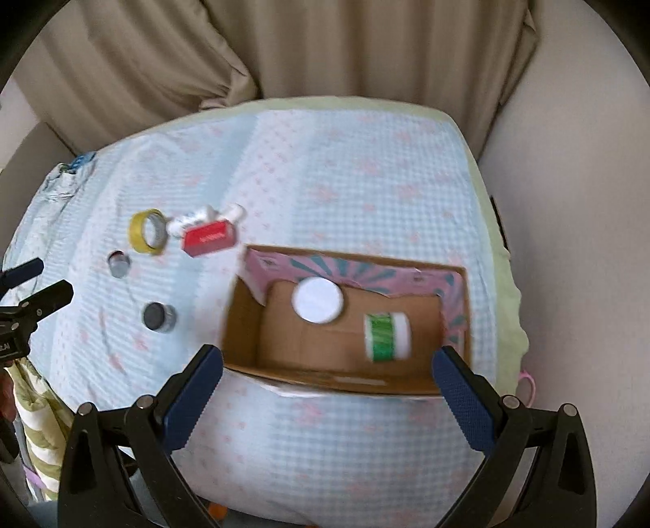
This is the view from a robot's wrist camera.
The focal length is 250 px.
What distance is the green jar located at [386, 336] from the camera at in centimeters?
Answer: 30.4 cm
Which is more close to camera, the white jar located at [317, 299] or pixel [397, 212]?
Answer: The white jar located at [317, 299]
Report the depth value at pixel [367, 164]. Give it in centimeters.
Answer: 48.9 cm
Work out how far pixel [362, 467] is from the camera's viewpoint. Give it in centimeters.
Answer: 28.7 cm
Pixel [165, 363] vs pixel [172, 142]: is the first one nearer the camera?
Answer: Yes
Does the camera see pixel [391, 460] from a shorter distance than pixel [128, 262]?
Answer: Yes
